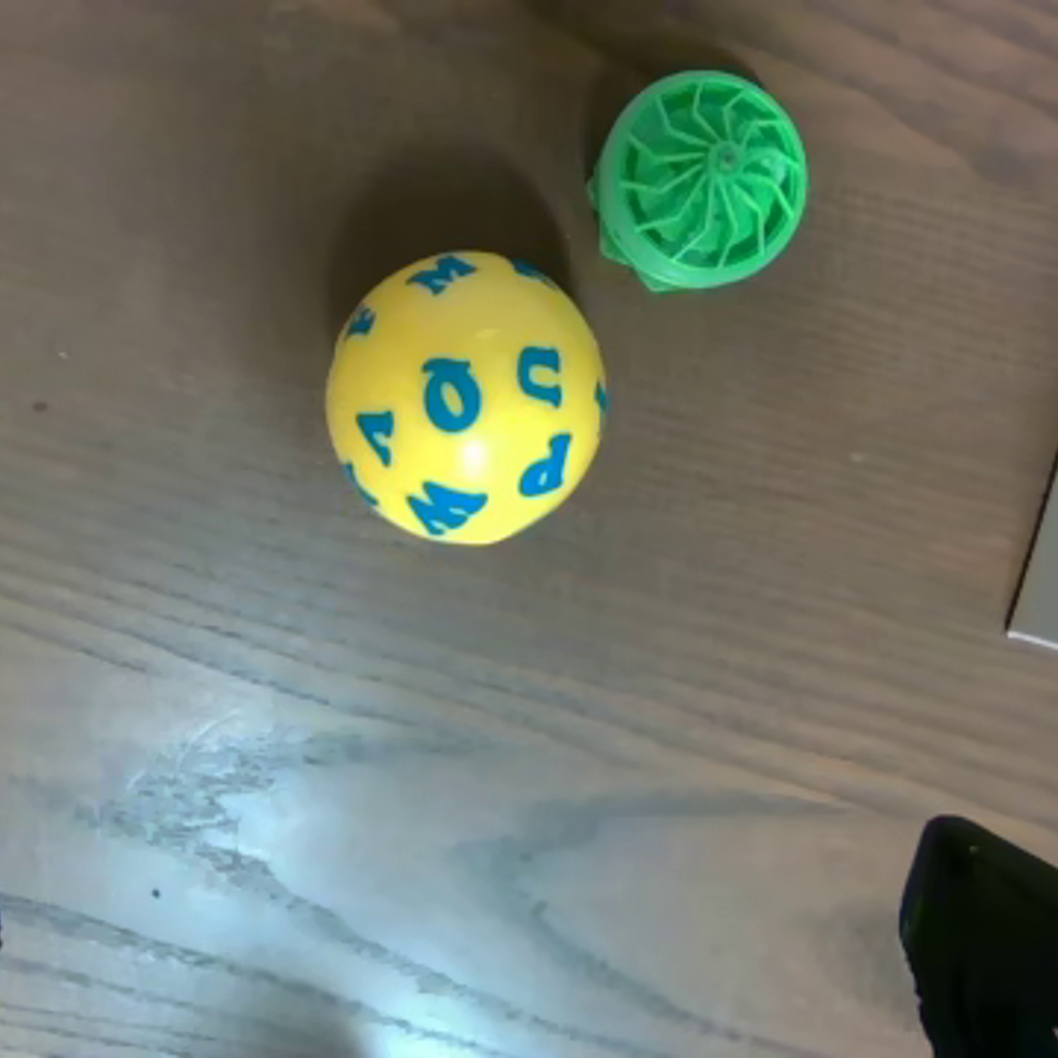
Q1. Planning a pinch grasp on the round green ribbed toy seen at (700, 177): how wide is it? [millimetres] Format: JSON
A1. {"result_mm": 52}

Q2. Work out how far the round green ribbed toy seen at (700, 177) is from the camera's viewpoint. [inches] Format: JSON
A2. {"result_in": 8.9}

